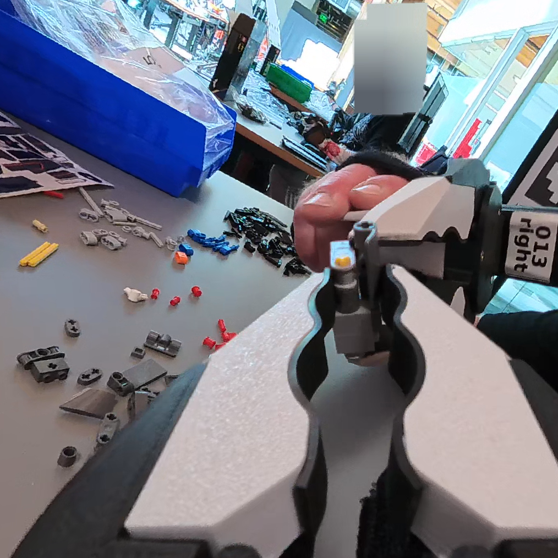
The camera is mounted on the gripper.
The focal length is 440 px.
- depth excess of point (224,112) over point (393,166) (millimetres): 465
- farthest of point (92,32) and point (516,381): point (92,32)
- far object point (253,318) vs point (96,105): point (96,105)
- distance camera to point (78,349) (millimetres): 319
- measured distance point (516,381) to point (393,166) (millimetres): 198
